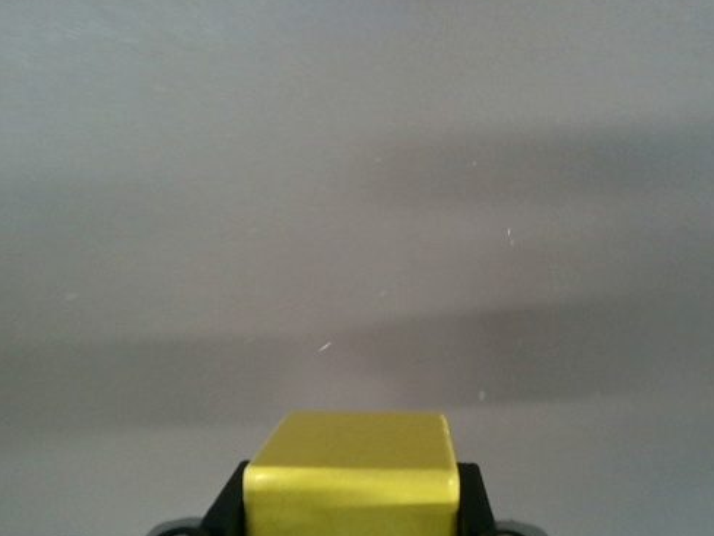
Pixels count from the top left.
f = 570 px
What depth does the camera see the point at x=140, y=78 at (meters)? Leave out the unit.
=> 0.265
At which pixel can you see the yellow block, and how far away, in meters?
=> x=352, y=520, 0.132 m
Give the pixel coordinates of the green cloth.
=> Green cloth not visible.
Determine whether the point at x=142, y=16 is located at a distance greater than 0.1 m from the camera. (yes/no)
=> Yes.
